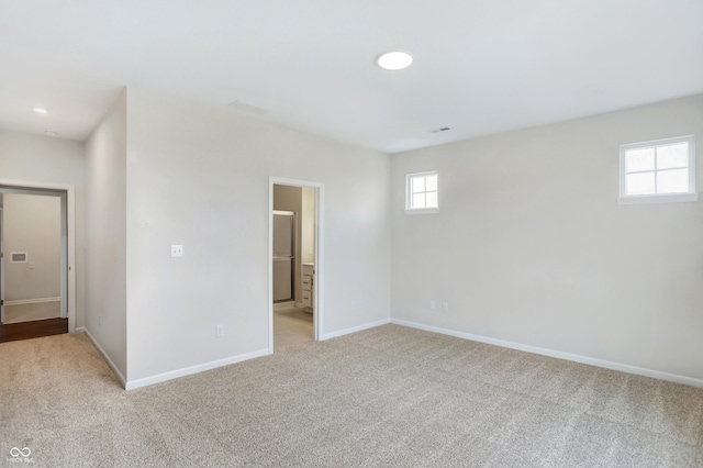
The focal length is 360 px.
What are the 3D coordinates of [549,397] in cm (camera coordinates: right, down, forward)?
(167, 137, 306)

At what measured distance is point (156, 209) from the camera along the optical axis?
3311mm

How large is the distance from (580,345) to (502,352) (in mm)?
796

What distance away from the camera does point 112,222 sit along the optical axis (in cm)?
360

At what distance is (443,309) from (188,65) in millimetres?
4120

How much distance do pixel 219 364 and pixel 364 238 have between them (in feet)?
8.32

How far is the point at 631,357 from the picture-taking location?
3590mm

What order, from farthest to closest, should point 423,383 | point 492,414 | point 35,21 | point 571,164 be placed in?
1. point 571,164
2. point 423,383
3. point 492,414
4. point 35,21

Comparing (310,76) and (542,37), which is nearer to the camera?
(542,37)

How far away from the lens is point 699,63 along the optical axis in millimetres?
2666

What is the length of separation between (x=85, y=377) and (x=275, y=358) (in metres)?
1.77

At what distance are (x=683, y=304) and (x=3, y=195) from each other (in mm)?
9969

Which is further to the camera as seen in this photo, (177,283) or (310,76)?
(177,283)

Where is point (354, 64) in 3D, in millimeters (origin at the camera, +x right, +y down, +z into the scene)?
(20, -1254, 2689)

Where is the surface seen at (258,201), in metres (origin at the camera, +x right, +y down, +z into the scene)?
(-1.03, -0.36, 4.04)

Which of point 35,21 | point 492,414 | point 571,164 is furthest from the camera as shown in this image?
point 571,164

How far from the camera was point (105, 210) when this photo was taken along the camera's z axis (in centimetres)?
387

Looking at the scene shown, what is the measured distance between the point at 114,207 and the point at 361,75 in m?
2.66

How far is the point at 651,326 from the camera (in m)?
3.48

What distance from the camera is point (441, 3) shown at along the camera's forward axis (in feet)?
6.53

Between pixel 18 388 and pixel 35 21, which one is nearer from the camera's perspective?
pixel 35 21

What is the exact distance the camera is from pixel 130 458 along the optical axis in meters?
2.20

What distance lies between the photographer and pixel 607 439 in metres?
2.43
